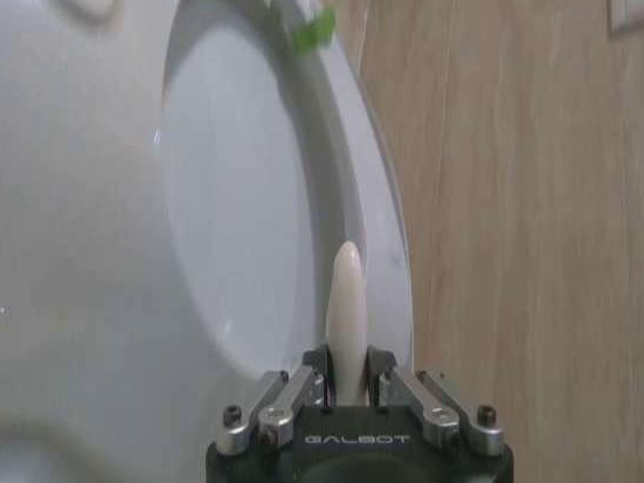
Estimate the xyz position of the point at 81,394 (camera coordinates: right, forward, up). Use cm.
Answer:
(-12.4, 19.7, -5.9)

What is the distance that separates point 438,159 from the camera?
0.83 metres

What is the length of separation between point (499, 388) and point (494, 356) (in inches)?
1.63

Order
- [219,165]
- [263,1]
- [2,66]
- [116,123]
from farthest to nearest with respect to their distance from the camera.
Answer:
[263,1], [219,165], [116,123], [2,66]

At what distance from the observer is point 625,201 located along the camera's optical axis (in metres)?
0.58

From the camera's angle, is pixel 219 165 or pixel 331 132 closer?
pixel 219 165

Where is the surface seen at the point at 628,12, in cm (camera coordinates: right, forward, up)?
(54.2, 65.2, 30.4)

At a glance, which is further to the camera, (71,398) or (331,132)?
(331,132)

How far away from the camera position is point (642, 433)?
491mm

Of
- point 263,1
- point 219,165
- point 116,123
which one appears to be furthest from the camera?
point 263,1

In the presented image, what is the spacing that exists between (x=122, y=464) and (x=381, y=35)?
1028mm

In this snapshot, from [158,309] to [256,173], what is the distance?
184mm

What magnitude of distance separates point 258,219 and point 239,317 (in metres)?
0.08

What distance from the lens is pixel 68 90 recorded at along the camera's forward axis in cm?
17.8

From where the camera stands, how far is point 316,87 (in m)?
0.42

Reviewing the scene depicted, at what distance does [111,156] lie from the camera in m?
0.19

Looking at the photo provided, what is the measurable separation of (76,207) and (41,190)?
14mm

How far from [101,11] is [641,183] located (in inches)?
28.21

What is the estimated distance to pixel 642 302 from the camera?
0.53 m

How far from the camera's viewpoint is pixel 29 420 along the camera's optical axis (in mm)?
186

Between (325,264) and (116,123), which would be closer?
(116,123)

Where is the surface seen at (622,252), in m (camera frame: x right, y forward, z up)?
(0.460, 0.562, -0.012)

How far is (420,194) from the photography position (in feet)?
2.73
